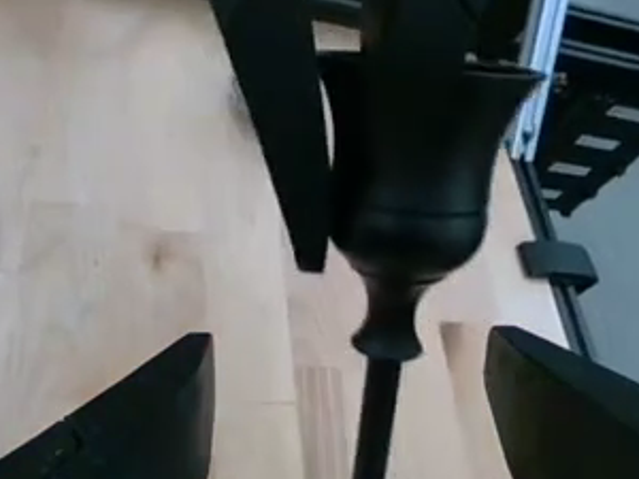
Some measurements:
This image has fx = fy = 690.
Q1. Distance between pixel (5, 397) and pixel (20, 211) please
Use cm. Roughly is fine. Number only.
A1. 10

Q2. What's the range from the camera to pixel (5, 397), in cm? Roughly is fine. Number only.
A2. 30

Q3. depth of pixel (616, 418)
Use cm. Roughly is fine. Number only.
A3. 7

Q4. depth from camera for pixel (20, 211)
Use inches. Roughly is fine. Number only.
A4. 14

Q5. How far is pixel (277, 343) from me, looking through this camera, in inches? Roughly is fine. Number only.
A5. 14

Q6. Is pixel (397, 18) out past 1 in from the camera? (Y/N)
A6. Y

